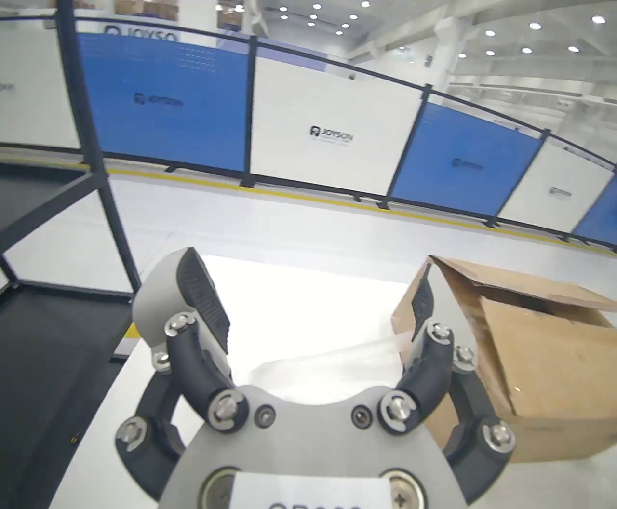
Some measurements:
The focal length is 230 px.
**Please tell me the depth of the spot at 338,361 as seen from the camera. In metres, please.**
0.370 m

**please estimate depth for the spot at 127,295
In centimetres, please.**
60.0 cm

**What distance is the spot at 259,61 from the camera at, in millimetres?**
1716 mm

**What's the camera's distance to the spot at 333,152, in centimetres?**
222.9 cm

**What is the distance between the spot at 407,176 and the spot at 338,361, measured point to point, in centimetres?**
246.7 cm

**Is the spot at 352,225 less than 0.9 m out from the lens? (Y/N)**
N

